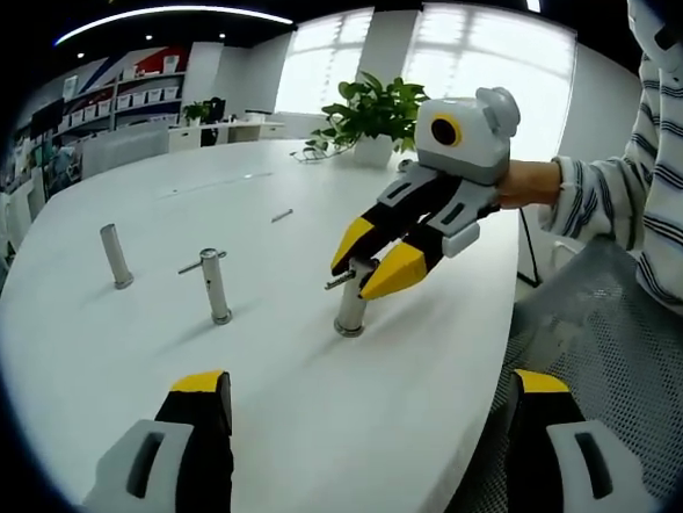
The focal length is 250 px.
- distance camera to the spot at pixel (467,378): 0.165 m.
- the spot at pixel (172,208) distance from viewpoint: 0.345 m.
- farther of the spot at pixel (502,86) and the spot at pixel (266,427): The spot at pixel (502,86).
- nearest pick (the spot at pixel (514,190), the spot at pixel (321,460)): The spot at pixel (321,460).
- spatial distance the spot at pixel (321,460) to the spot at pixel (502,86): 2.697 m.
- depth of the spot at pixel (198,99): 3.340 m.
